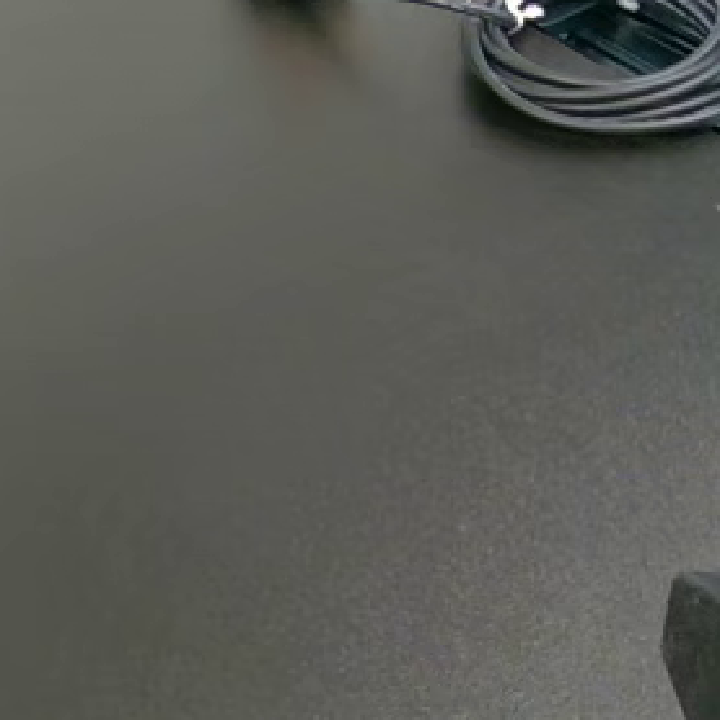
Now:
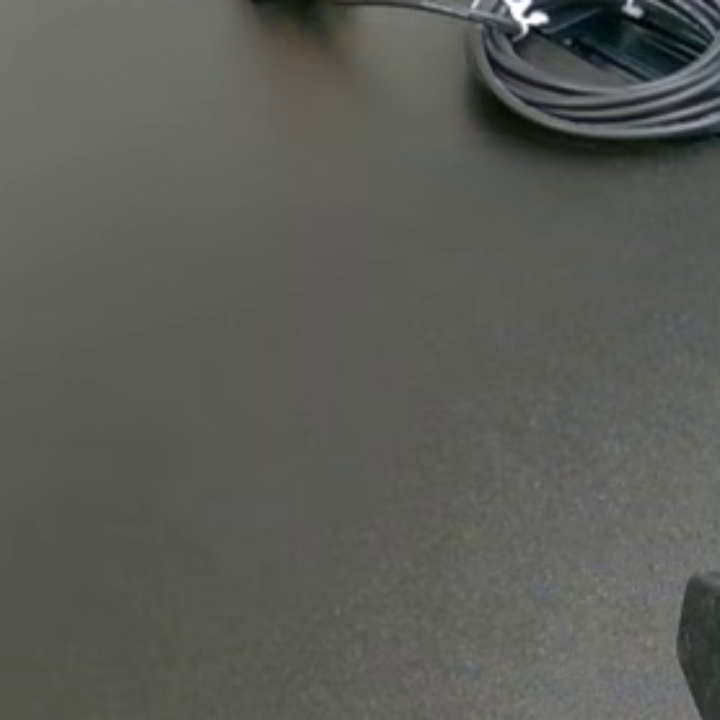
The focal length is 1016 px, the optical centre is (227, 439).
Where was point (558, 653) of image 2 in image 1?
[552, 647]
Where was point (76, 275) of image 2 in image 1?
[70, 269]
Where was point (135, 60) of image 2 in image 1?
[130, 53]
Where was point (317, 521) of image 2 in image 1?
[311, 515]
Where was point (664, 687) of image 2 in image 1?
[658, 681]
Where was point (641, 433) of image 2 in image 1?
[635, 427]
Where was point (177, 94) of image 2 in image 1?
[172, 87]
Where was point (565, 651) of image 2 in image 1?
[560, 645]
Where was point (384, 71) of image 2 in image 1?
[380, 64]
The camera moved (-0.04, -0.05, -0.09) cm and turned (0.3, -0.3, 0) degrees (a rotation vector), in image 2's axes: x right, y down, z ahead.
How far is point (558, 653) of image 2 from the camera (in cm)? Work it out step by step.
In image 1: (552, 647)
Lens distortion: small
With the camera's turn undone = (552, 647) rotated by (-0.3, 0.3, 0) degrees = (558, 653)
Parallax in x = 558 - 558 = 0 px, too small to triangulate
Estimated depth ≈ 35.7 cm
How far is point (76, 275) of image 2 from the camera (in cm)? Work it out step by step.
In image 1: (70, 269)
Lens distortion: small
With the camera's turn undone = (70, 269) rotated by (-0.3, 0.3, 0) degrees = (76, 275)
Parallax in x = 76 - 76 = 0 px, too small to triangulate
Estimated depth ≈ 52.5 cm
